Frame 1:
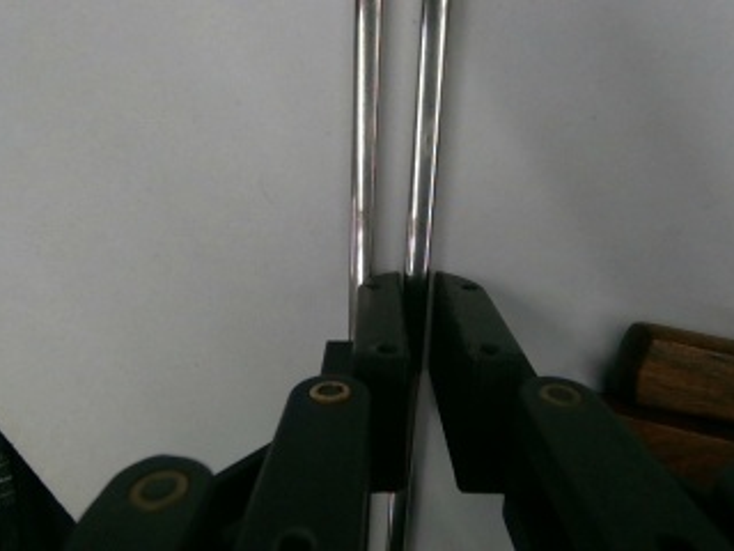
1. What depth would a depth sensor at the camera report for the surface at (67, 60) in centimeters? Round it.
10cm
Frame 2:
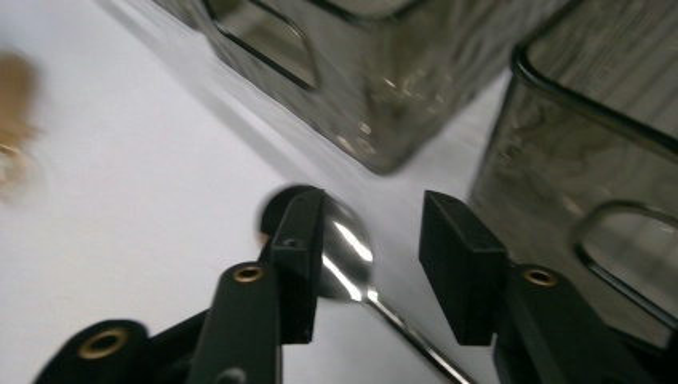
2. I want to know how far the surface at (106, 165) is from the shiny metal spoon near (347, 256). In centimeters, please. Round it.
14cm
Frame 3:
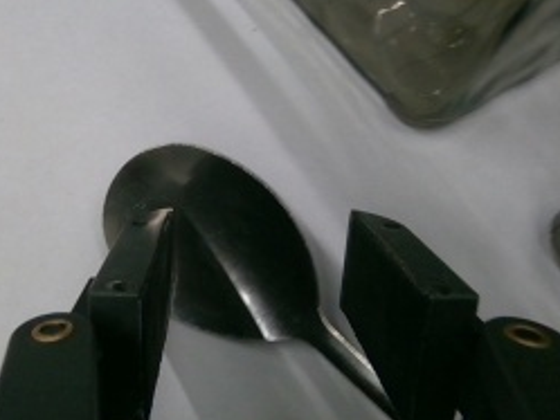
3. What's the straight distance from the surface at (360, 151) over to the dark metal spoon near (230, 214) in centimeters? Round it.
4cm
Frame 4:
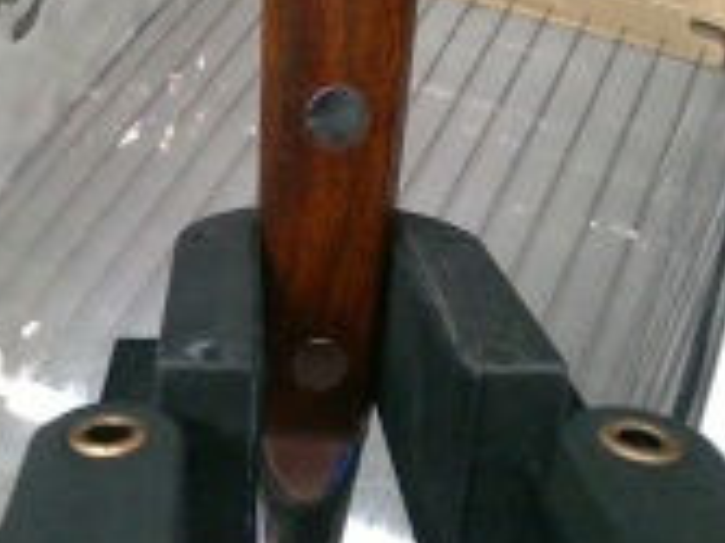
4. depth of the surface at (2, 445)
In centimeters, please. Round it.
19cm
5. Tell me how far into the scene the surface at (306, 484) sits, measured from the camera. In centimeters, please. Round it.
10cm
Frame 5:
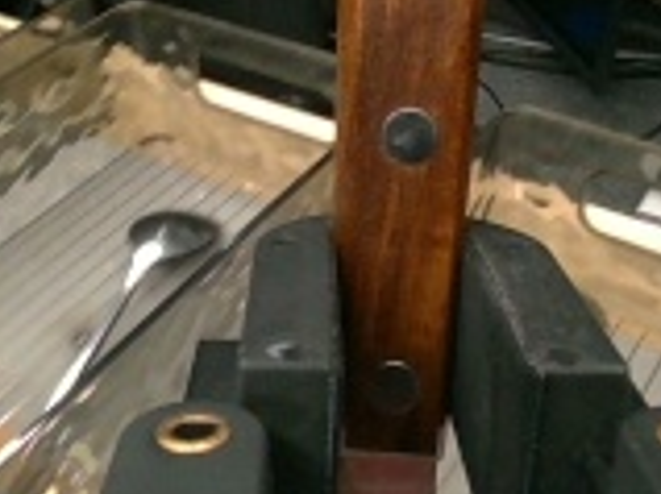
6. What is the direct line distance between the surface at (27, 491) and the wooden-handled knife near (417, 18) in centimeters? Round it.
20cm
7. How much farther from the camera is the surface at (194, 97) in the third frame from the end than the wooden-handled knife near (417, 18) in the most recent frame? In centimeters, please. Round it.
5cm
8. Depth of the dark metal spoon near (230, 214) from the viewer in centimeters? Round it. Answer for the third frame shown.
10cm
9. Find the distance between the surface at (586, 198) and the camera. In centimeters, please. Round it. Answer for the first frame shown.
10cm
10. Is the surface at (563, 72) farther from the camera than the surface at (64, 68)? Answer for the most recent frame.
yep
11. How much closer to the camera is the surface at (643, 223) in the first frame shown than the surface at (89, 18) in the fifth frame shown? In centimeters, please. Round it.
34cm
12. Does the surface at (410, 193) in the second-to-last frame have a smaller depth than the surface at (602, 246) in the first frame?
nope
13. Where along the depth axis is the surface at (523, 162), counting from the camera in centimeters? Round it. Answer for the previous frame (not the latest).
24cm
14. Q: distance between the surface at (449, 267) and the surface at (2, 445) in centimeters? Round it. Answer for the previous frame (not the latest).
14cm
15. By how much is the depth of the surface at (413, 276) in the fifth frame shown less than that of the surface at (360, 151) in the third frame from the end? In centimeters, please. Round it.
3cm
